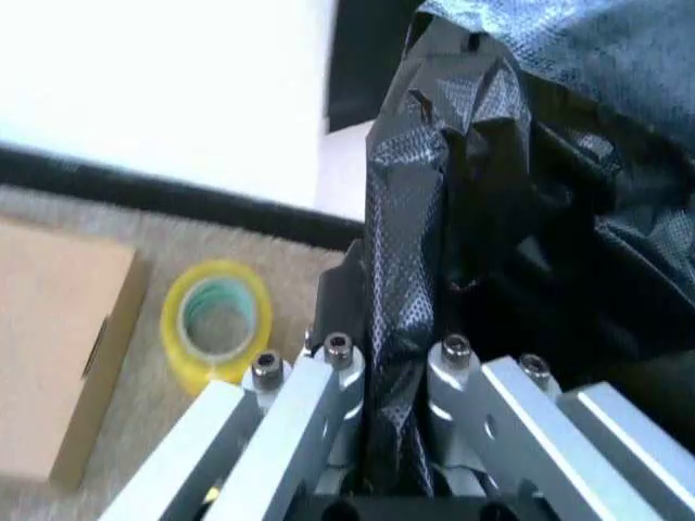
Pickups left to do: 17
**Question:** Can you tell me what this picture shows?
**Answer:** A metal gripper has shiny black plastic between its fingers, with a roll of yellow tape and a cardboard box on the floor to the left.

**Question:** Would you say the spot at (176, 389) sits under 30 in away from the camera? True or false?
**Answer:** True

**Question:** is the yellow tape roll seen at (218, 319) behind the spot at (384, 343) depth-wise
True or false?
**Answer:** True

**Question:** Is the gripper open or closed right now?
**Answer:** It is partly open, with some material between its fingers.

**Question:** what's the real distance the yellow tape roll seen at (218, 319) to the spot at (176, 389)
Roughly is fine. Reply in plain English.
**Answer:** The distance of the yellow tape roll seen at (218, 319) from the spot at (176, 389) is about 3 in.

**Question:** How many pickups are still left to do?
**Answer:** There are 17 pickups left to do.

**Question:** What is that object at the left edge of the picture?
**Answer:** A brown cardboard box.

